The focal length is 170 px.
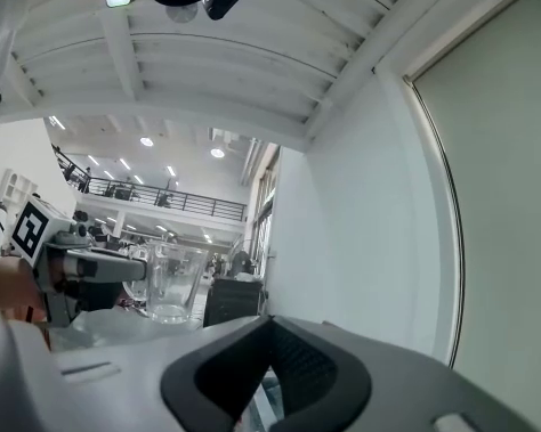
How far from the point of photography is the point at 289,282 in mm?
1732

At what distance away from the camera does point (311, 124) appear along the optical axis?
171.9 cm

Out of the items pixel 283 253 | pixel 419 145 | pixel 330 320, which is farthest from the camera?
pixel 283 253

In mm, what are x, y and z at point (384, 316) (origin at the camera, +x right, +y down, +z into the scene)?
(519, 447, 619)

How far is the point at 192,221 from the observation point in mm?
6737

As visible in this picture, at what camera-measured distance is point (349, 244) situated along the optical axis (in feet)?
3.307

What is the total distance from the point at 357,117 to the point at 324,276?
4.002 feet

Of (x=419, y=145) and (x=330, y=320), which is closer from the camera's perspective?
(x=419, y=145)

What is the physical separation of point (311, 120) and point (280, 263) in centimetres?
172.8

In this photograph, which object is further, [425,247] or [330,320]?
[330,320]

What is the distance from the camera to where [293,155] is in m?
2.516

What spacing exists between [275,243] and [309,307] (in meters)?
1.347

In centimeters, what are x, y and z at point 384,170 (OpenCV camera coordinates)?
(62.4, -26.2, 84.5)

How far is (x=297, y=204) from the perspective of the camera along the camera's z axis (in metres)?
2.015

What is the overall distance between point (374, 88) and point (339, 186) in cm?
77.7

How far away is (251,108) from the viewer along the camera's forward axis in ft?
5.767

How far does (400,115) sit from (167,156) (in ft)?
25.406

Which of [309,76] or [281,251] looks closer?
[309,76]

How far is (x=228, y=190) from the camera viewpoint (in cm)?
712.8

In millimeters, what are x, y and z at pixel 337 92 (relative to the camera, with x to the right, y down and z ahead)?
(561, -1063, 1269)

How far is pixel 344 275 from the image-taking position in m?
0.980

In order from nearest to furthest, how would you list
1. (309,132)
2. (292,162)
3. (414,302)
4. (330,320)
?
(414,302), (330,320), (309,132), (292,162)

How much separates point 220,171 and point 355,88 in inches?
259.80
